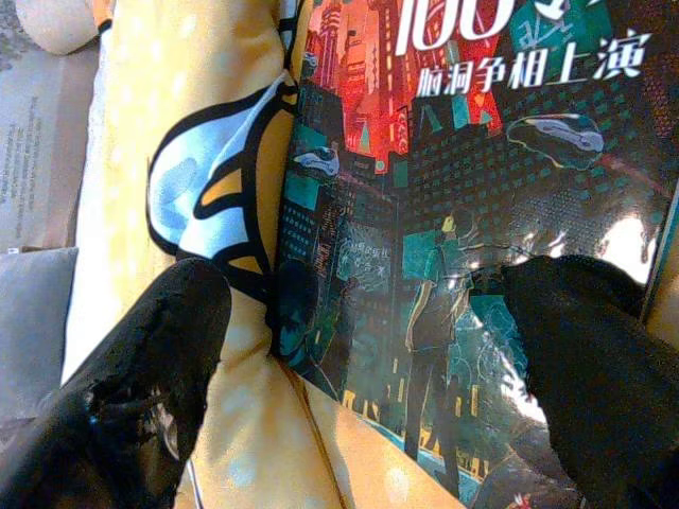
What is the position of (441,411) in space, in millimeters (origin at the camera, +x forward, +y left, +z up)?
(123, -29, -46)

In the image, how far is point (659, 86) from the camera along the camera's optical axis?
0.08 metres

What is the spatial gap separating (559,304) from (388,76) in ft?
0.33

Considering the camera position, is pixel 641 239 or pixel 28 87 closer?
pixel 641 239

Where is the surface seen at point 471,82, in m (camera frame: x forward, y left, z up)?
(0.120, -0.037, 0.048)

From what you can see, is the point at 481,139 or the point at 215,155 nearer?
the point at 481,139

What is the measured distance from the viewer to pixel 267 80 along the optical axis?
0.19 meters

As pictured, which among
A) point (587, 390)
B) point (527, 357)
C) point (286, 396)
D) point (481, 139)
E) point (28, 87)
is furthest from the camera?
point (28, 87)

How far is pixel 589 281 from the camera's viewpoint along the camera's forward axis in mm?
82

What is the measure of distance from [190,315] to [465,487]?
0.09m

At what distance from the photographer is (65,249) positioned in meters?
0.92

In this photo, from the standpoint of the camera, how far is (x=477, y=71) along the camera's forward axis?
0.12 metres

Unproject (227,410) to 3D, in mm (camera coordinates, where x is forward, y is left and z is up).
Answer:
(161, 42, -60)

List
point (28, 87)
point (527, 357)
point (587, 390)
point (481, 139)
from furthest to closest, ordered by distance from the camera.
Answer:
point (28, 87) > point (481, 139) > point (527, 357) > point (587, 390)

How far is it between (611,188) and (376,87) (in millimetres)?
88

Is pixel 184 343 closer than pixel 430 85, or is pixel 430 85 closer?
pixel 184 343

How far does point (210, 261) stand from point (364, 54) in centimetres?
10.0

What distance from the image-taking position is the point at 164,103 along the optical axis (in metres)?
0.19

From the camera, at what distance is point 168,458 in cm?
6.7

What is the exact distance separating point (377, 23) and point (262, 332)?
12.5cm

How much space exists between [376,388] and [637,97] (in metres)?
0.11

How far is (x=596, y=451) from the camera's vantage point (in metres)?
0.07

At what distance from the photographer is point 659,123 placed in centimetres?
8.4
